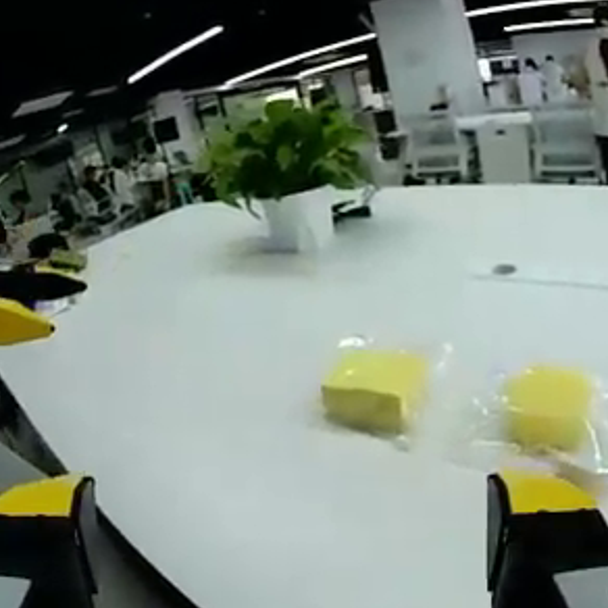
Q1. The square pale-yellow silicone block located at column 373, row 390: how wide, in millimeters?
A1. 94

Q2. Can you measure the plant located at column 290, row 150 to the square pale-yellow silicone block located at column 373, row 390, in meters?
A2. 0.557

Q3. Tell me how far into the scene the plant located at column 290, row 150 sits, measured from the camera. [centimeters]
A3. 80.6

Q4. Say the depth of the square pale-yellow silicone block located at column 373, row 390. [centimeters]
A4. 38.2

